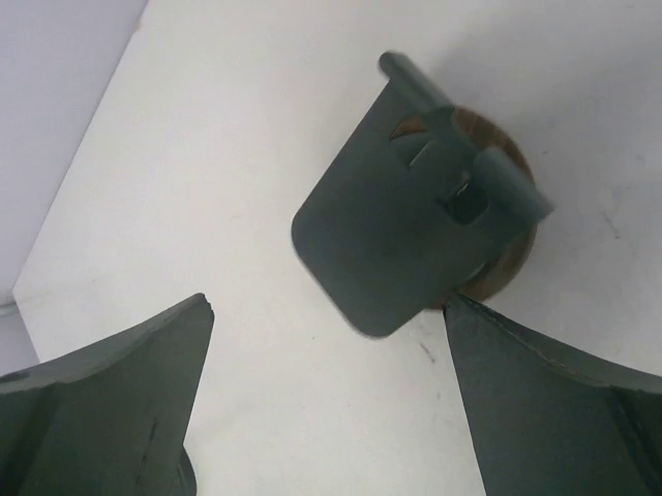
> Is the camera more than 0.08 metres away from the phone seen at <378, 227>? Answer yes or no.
yes
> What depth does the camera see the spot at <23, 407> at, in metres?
about 0.059 metres
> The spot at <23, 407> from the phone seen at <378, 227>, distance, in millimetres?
about 128 millimetres
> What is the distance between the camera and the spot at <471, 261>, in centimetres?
about 14.1 centimetres
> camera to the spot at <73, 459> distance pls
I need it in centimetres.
about 7.1 centimetres
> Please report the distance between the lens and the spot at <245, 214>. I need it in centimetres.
about 27.3 centimetres
